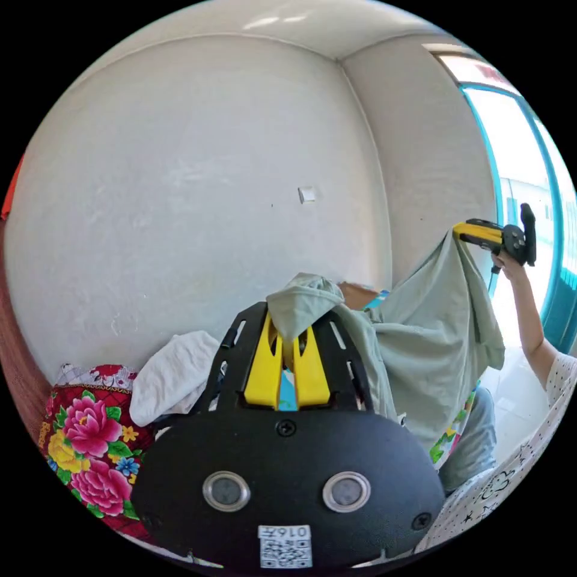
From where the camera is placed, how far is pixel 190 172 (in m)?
0.645

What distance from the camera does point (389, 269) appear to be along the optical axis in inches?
79.23

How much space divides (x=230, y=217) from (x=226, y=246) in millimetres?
165

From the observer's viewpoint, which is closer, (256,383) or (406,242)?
(256,383)

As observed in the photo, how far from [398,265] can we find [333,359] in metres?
2.306

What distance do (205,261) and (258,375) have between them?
2.996ft

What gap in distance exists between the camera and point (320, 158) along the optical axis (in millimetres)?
1039

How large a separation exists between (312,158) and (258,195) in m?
0.550

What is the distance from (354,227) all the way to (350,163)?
23.88 inches

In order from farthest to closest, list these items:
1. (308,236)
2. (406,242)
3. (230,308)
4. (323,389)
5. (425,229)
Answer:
(406,242) > (425,229) > (308,236) > (230,308) > (323,389)

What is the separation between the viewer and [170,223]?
2.217 feet

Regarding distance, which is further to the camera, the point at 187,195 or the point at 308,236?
the point at 308,236

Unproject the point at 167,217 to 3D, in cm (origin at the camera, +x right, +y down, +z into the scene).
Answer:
(-60.8, -37.9, 65.7)

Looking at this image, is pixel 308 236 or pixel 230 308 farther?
pixel 308 236

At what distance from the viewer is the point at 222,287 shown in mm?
934

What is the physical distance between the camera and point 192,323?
2.871 ft

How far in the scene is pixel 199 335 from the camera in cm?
72.5

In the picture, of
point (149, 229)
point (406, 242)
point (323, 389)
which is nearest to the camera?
point (323, 389)

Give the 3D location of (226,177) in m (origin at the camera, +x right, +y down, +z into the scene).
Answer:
(-0.347, -0.634, 0.760)

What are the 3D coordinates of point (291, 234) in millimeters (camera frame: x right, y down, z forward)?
(8, -396, 1090)

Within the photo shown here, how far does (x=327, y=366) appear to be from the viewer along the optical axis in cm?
7.2

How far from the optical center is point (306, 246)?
3.885 feet

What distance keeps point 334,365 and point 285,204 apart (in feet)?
3.661
